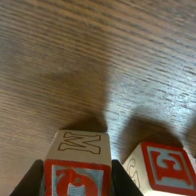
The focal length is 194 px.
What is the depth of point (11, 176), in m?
0.15
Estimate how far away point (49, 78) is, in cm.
8.8
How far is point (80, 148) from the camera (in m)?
0.09
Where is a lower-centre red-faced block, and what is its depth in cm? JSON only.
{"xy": [78, 172], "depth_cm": 8.0}
